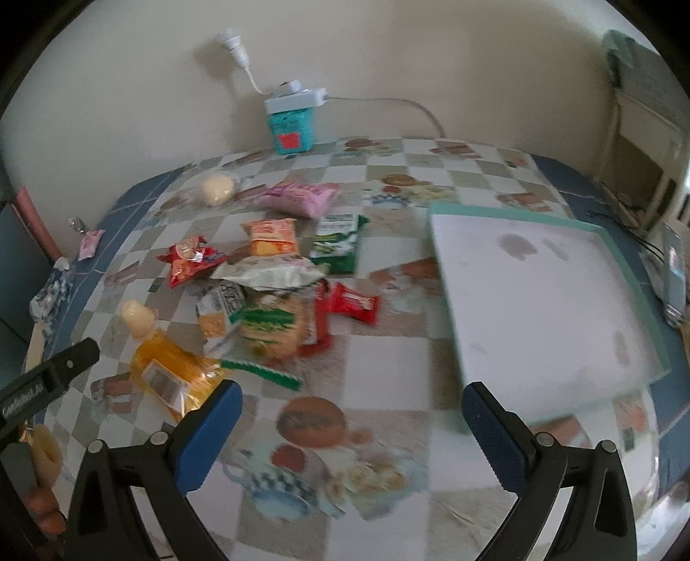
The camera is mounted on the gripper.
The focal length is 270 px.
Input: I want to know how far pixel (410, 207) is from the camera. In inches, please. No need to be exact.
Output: 13 in or so.
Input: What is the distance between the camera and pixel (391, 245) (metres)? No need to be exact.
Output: Roughly 0.28 m from the viewpoint.
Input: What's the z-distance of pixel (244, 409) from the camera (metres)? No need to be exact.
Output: Estimated at 0.19 m.
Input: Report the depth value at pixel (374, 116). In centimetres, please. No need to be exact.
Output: Pixel (374, 116) sits about 45 cm away.
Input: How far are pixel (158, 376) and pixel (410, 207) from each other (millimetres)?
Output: My estimate is 331 mm.
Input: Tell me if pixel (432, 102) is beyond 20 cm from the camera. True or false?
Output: True
